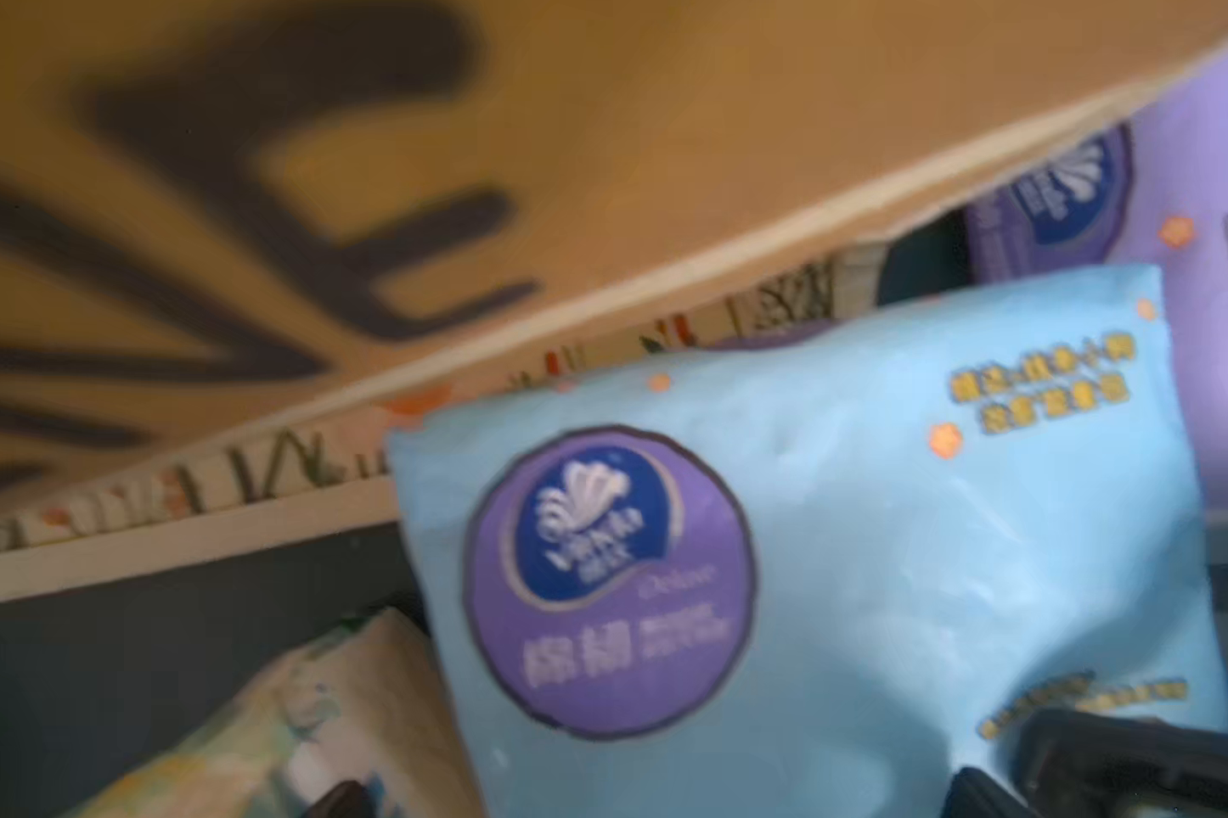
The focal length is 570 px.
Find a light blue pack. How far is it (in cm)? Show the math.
Location: (772, 570)
Edge pixels: (455, 706), (1202, 546)
Span in the image = √((1202 − 455)² + (706 − 546)²) = 764 px
Physical span ≈ 13.0 cm
Distance = focal length × physical span ÷ span in the image = 570 × 13.0 ÷ 764 = 9.7 cm
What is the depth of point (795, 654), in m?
0.092
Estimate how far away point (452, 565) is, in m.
0.086
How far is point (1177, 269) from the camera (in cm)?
10.5
